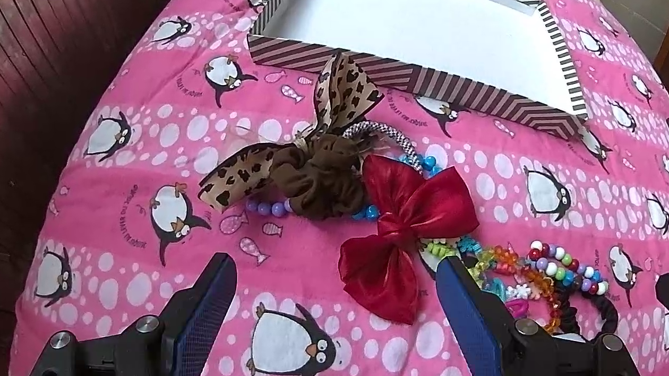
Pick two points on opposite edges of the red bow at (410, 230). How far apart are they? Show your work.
Physical span ≈ 9.2 cm
Edges: (387, 320), (424, 179)
Span in the image = √((424 - 387)² + (320 - 179)²) = 146 px
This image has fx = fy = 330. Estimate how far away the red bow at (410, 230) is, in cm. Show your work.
Distance = focal length × physical span / span in the image = 330 × 9.2 / 146 = 20.8 cm
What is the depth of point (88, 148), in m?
0.233
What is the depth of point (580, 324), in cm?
18.4
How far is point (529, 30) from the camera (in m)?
0.352
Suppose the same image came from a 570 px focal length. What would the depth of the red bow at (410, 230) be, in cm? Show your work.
Distance = focal length × physical span / span in the image = 570 × 9.2 / 146 = 35.9 cm
